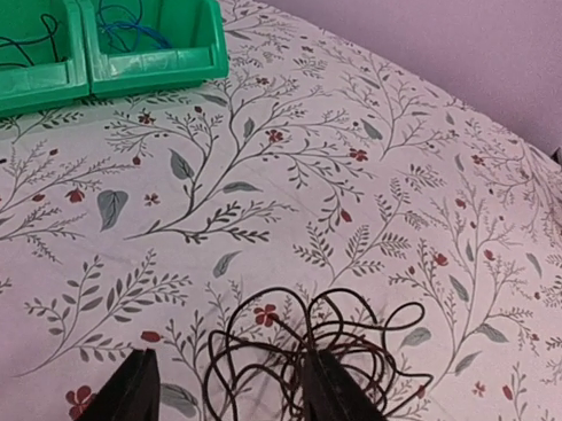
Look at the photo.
gripper-frame in-plane gripper move to the green bin at (179, 10) (inches) = 2 to the left, 3 up
the green bin at (179, 10) z-depth (inches) = 15
